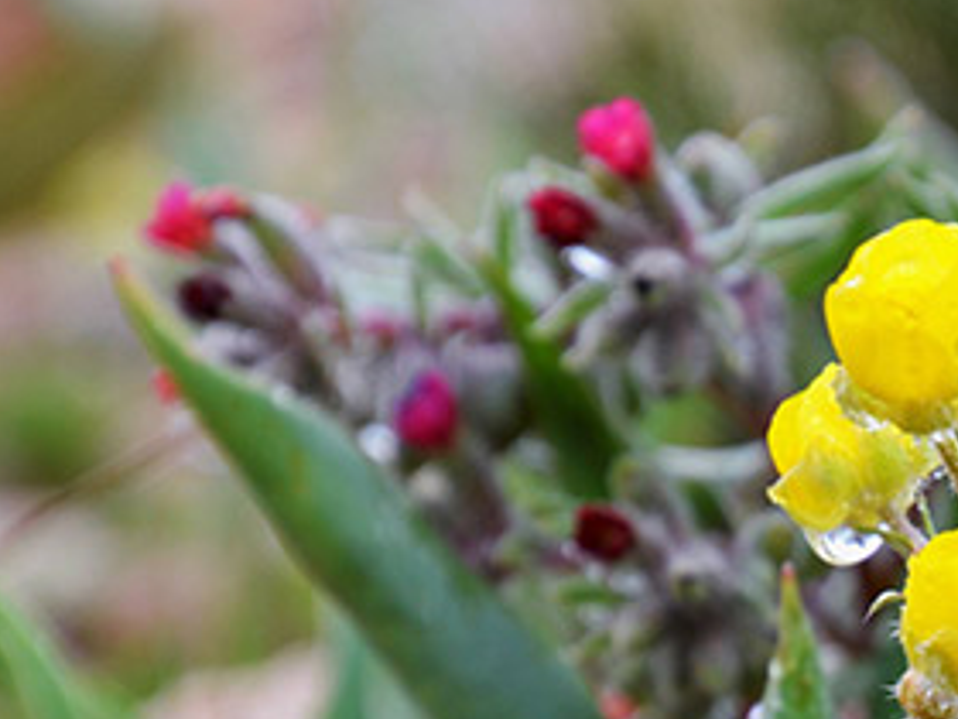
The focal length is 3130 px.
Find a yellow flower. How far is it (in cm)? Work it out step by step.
Position in the image: (918, 330)
Opposite edges: (894, 227), (946, 429)
Size in pixels = √((946 - 894)² + (429 - 227)²) = 209 px
Actual size ≈ 1.2 cm
Depth = focal length × actual size / size in pixels = 3130 × 1.2 / 209 = 18.0 cm
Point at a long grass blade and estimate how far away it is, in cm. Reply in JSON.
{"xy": [470, 696], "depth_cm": 25.8}
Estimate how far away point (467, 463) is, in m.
0.27
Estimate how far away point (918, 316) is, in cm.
17.7
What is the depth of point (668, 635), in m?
0.26
